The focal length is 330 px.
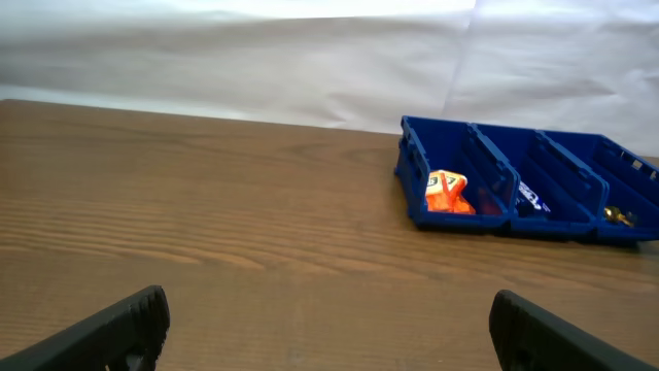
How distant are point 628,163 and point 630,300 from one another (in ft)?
0.639

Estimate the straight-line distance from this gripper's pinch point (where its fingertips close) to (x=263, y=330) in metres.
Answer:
0.192

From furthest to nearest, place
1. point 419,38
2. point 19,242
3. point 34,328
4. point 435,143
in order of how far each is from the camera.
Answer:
point 419,38 > point 435,143 > point 19,242 > point 34,328

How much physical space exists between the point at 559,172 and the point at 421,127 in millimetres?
180

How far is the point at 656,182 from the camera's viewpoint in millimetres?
389

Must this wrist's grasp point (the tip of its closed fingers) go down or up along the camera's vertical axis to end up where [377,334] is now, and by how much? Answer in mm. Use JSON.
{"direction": "down", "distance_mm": 85}

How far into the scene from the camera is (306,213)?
0.396 m

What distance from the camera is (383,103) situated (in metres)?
0.583

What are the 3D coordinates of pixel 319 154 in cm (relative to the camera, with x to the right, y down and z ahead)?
(-0.4, -5.1, 52.6)

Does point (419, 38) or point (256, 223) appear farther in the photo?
point (419, 38)

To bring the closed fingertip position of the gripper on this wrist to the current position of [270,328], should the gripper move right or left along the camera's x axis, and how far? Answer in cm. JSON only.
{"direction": "left", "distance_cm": 4.2}

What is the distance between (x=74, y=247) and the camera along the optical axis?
1.046ft

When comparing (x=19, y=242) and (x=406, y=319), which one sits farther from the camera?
(x=19, y=242)

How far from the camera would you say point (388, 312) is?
0.290m

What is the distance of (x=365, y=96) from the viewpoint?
1.894 ft

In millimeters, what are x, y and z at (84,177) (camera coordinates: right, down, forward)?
(-300, -11, 419)

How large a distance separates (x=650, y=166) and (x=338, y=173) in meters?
0.381

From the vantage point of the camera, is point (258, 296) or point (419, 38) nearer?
point (258, 296)

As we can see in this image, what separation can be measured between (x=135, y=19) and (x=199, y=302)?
48.3 cm

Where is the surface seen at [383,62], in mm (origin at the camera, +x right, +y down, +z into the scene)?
(100, -203, 544)

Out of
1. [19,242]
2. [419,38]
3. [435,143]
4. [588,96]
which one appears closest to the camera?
[19,242]

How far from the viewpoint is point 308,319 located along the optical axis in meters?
0.277

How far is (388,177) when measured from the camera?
48.4cm

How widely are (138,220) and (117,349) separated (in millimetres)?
318

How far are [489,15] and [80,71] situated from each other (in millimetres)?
682

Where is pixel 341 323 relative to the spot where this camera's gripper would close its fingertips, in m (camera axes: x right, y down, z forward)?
(0.016, 0.078, 0.180)

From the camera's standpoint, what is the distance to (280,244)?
34.8cm
